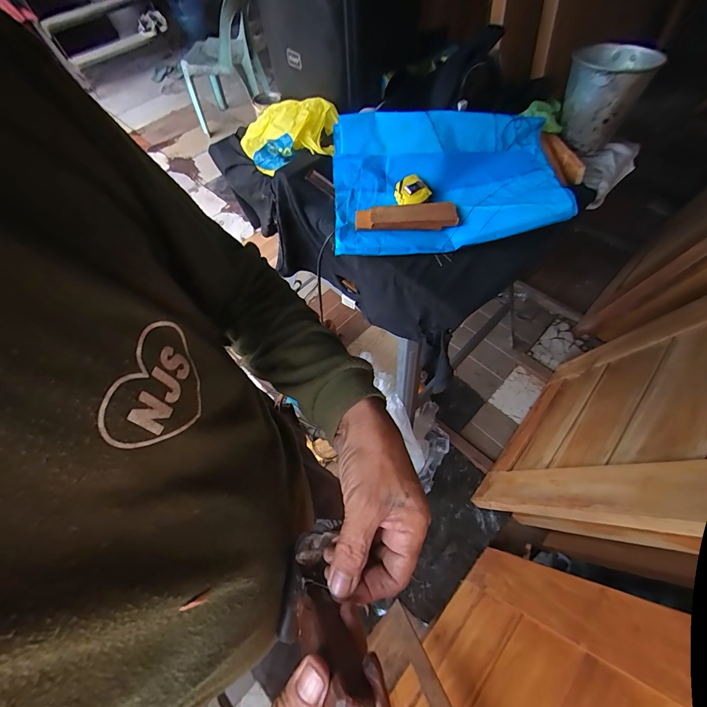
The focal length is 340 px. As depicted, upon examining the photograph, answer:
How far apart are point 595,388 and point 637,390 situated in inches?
7.73

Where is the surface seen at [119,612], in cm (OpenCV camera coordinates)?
(-11.1, 12.3, 16.2)

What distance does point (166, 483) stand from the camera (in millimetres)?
200

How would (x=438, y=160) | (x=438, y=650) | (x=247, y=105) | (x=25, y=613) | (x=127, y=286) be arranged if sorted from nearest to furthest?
(x=25, y=613), (x=127, y=286), (x=438, y=160), (x=438, y=650), (x=247, y=105)

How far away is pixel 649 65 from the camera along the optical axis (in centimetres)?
59.2

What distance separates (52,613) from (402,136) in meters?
0.756

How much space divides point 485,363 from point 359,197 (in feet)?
3.427

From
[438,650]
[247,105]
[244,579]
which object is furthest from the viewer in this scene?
[247,105]

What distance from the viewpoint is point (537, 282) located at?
68.03 inches

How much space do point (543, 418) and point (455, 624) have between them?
0.703m

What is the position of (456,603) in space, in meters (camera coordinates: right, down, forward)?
(0.311, 0.751, 1.022)

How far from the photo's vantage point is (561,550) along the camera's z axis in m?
1.031

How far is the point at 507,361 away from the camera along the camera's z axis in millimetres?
1483

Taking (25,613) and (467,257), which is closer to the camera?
(25,613)

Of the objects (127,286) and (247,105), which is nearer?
(127,286)

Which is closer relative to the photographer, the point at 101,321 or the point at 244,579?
the point at 101,321

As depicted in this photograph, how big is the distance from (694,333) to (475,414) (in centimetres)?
71.4

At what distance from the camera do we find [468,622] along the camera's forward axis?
3.074 ft

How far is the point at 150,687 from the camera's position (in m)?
0.192

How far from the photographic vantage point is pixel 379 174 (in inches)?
26.60

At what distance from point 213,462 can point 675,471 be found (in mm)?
748

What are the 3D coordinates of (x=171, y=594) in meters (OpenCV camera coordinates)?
(-0.098, 0.130, 0.184)

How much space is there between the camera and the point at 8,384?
13.1 centimetres
